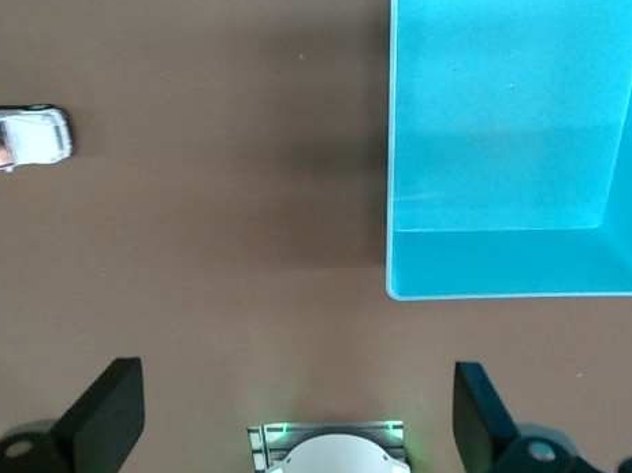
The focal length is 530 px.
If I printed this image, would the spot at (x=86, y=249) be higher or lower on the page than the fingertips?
higher

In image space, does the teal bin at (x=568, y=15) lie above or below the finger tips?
above

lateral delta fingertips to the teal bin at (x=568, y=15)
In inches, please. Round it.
right by 8 inches

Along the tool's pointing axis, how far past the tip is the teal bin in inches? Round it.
12 inches

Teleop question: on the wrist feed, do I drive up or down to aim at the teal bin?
up

